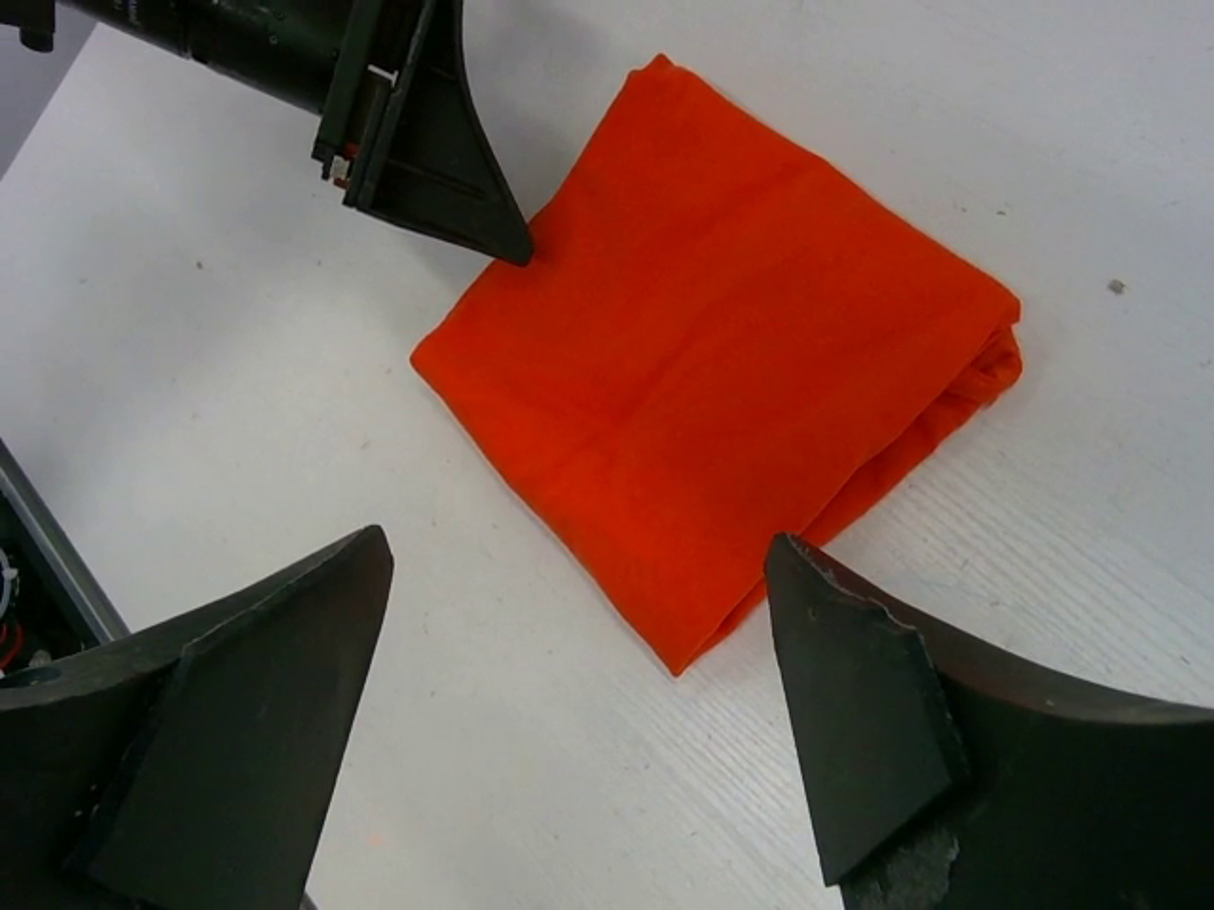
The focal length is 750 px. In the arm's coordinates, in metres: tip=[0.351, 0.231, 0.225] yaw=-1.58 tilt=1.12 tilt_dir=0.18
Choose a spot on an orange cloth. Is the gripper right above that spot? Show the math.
Orange cloth: at (731, 349)
Where the gripper would land: (743, 585)
Offset right in the image ≈ -0.003 m
Offset up in the image ≈ 0.103 m
Image right, in the arm's axes = (cos(yaw), sin(yaw)) = (cos(-1.58), sin(-1.58)) = (-0.009, -1.000)
Image up, in the arm's axes = (-sin(yaw), cos(yaw)) = (1.000, -0.009)
Move = offset right × image right + offset up × image up = -0.003 × (-0.009, -1.000) + 0.103 × (1.000, -0.009) = (0.103, 0.002) m
Target = tip + move = (0.351, 0.231) + (0.103, 0.002) = (0.454, 0.233) m
Distance to move = √(0.103² + 0.002²) = 0.103 m
Lined up (within 0.02 m)? 0.103 ≥ 0.02, so no
